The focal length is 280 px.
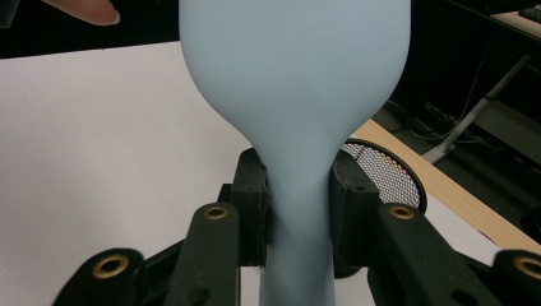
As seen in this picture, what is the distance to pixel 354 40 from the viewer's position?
7.8 centimetres

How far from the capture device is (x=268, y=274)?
0.096 meters

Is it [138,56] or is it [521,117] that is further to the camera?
[521,117]

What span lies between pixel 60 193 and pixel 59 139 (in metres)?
0.074

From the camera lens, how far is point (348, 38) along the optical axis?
0.078 meters

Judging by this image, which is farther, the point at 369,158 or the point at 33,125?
the point at 33,125

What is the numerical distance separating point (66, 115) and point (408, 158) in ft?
1.568

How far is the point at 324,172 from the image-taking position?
0.090 meters

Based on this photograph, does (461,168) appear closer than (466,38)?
No

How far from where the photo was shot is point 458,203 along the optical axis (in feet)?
1.304

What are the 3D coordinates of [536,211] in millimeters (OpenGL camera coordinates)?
(743, -163, -769)

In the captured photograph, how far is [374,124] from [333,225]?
1.462ft

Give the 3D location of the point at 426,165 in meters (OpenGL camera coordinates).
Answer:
(0.252, -0.020, -0.443)

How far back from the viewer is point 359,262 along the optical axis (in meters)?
0.079

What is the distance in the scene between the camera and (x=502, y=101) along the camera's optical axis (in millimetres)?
1325

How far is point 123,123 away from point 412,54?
1616 millimetres

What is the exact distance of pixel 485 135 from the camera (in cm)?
161.9

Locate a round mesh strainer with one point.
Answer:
(383, 168)
